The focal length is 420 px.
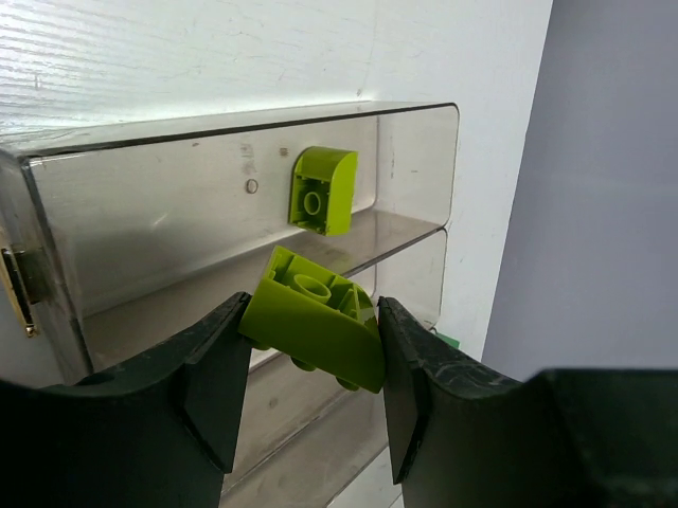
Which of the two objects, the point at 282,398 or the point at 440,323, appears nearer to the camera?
the point at 282,398

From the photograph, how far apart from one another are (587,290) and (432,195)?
0.393 meters

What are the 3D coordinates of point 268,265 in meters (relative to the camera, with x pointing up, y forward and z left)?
(-0.002, 0.131, 0.020)

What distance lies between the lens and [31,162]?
103 mm

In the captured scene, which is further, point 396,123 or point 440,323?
point 440,323

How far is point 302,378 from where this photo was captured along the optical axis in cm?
30.8

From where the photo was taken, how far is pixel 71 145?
0.112 metres

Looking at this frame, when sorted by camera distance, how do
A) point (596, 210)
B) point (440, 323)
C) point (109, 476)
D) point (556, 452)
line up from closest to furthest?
1. point (556, 452)
2. point (109, 476)
3. point (440, 323)
4. point (596, 210)

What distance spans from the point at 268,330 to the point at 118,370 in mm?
45

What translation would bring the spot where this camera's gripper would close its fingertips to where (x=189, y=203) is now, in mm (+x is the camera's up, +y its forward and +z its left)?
(43, 54, 64)

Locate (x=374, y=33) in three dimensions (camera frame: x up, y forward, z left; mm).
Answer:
(144, 265, -28)

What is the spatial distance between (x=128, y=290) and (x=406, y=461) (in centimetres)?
15.3

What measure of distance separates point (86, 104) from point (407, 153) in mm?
193

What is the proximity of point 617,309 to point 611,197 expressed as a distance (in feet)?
0.473

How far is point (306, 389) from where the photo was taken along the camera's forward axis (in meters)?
0.315

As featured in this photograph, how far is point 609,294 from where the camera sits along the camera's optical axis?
530 mm

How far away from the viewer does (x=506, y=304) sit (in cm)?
62.1

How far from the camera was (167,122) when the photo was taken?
179 mm

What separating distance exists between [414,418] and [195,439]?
0.145ft

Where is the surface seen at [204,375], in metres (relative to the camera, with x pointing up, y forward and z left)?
(-0.025, 0.089, 0.027)

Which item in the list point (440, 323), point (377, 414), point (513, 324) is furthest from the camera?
point (513, 324)

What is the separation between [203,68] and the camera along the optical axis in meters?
0.190

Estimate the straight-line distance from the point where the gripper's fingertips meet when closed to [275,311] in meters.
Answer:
0.033

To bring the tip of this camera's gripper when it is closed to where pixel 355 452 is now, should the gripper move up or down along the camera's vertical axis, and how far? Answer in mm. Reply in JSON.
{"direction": "down", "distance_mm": 125}

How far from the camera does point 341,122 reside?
26.4 cm

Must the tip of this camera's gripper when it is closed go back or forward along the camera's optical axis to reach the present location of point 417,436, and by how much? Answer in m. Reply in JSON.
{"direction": "back", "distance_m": 0.071}
